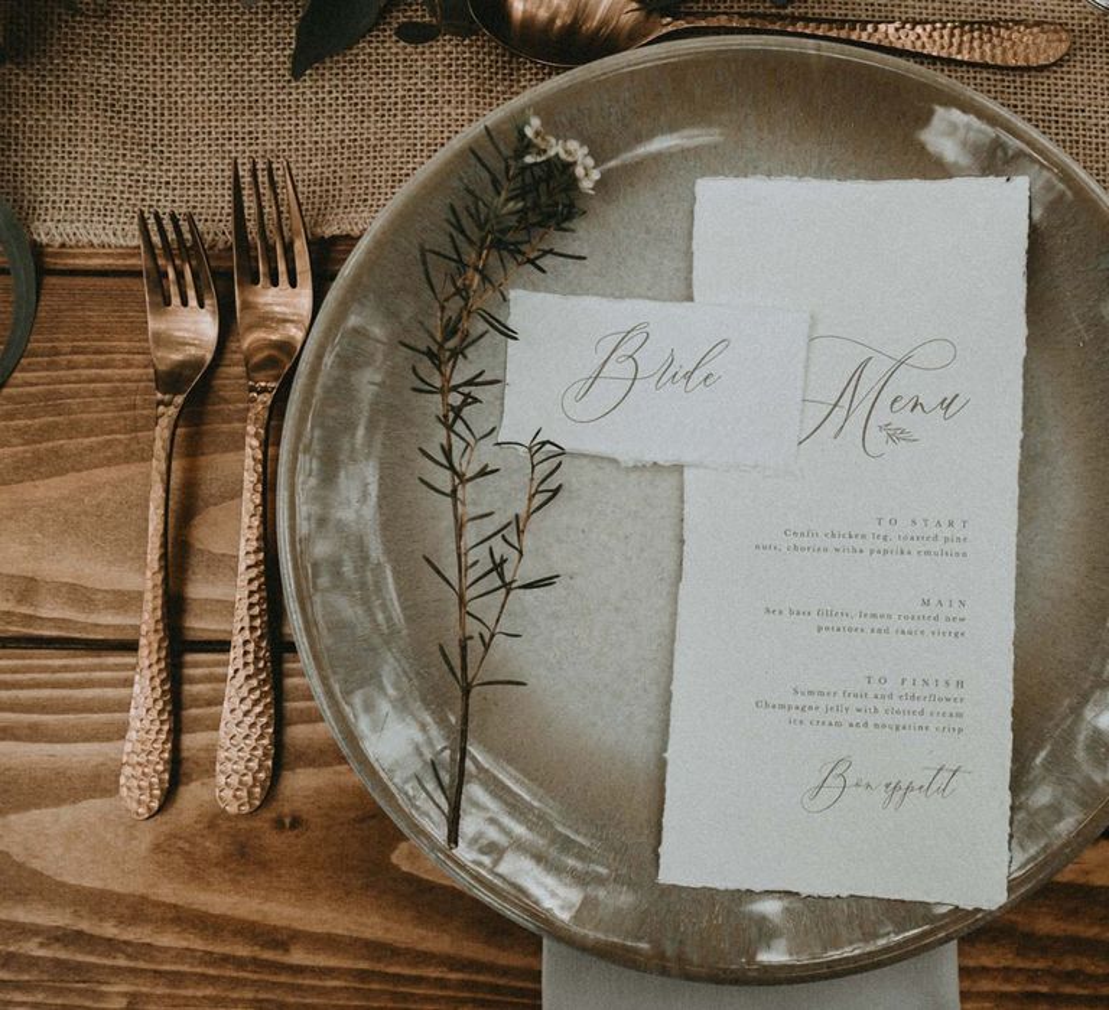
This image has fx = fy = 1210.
the rosemary sprig longest visible dimension: 22.0 cm
longest extent of the fork handle at (x=250, y=637): 13.5 cm
true width of the rosemary sprig: 4.7 cm
the copper cutlery at (x=267, y=364) actual length: 20.4 cm
